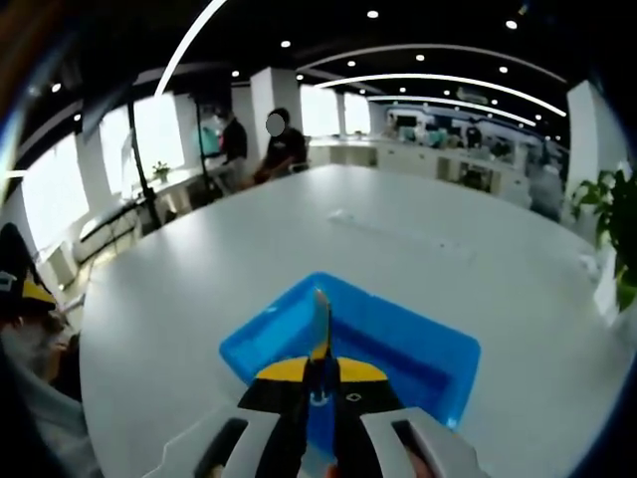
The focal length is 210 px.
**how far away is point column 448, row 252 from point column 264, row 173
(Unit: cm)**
189.4 cm

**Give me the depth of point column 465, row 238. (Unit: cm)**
34.5 cm

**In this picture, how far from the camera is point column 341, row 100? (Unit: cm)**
432.3 cm

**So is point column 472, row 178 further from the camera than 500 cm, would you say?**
no

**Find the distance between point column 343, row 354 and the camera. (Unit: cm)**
18.1 cm

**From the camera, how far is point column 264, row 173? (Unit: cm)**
186.8 cm

